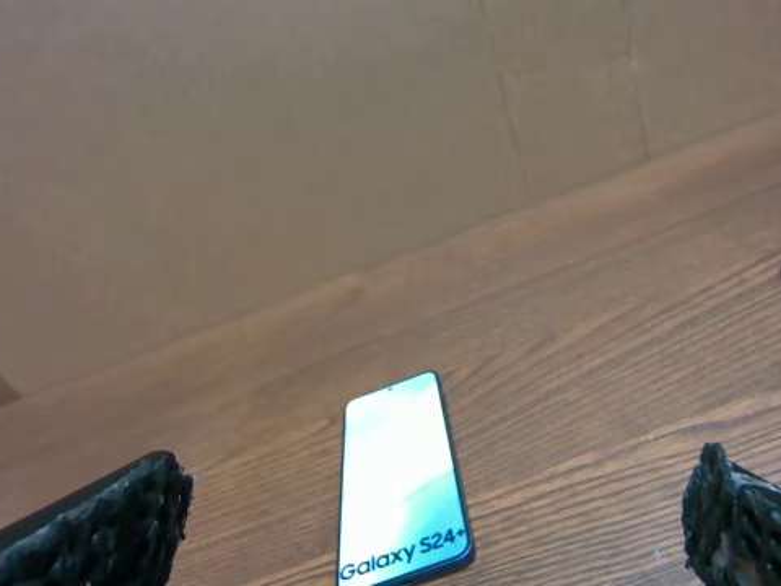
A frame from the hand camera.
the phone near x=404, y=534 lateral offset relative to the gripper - 21 mm to the left
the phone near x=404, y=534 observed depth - 285 mm
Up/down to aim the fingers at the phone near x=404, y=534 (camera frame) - Down
